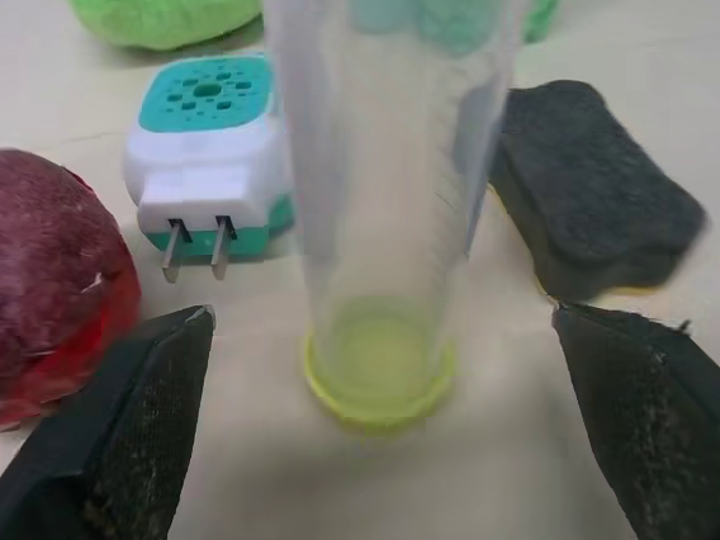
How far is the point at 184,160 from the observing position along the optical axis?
0.143 meters

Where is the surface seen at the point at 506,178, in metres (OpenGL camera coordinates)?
(0.043, 0.027, -0.148)

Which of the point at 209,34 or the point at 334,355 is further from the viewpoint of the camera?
the point at 209,34

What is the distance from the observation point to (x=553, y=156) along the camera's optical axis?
0.149 m

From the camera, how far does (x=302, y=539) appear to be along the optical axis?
0.320 feet

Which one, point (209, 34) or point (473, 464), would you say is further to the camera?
point (209, 34)

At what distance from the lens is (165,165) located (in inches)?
5.63

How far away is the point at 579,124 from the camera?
154 mm

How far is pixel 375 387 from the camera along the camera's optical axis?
116mm

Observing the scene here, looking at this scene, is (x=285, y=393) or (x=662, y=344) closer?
(x=662, y=344)

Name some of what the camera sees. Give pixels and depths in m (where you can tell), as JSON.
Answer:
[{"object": "teal plug", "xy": [204, 135], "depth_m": 0.146}, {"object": "clear cylinder", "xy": [383, 223]}]

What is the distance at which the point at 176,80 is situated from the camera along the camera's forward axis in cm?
16.4

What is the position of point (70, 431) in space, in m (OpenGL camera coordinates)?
(-0.036, -0.020, -0.059)

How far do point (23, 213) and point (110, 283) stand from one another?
0.074 ft

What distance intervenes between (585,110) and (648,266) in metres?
0.056

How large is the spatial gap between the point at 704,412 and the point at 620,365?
0.018 metres

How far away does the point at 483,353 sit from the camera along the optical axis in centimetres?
12.6

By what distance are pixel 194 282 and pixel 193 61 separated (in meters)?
0.077
